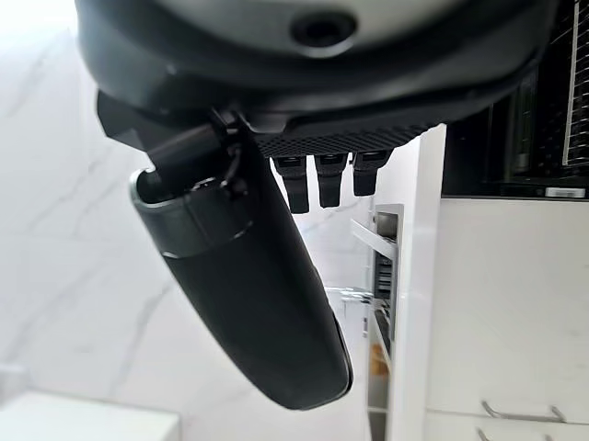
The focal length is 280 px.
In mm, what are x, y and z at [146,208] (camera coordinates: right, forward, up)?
(-30, 57, 4)

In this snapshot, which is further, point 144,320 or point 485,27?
point 144,320

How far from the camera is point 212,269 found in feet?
0.206

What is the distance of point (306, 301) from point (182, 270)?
3.1 centimetres

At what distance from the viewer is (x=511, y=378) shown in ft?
1.488

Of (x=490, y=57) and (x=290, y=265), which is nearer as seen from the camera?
(x=490, y=57)

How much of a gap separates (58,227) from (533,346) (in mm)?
1453

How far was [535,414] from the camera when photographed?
17.80 inches

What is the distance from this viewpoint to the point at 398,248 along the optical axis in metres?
0.453

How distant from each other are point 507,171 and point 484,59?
0.497m

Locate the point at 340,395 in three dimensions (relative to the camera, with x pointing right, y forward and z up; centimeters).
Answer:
(1.5, 9.2, -5.6)

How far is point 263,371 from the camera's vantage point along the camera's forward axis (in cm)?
7.7

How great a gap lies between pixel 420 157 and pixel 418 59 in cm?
41.4

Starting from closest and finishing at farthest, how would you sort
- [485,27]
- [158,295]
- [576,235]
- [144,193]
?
[485,27], [144,193], [576,235], [158,295]

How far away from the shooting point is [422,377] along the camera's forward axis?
1.446ft

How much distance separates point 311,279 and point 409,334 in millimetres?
430

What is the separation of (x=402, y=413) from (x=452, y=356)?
0.408ft

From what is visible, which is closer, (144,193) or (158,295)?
(144,193)

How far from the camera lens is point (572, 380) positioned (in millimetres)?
440

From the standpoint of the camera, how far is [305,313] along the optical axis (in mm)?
72

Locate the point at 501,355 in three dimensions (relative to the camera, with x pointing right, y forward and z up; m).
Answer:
(0.340, 0.453, -0.208)

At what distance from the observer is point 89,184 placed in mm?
1042

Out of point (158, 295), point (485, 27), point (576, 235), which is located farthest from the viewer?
point (158, 295)
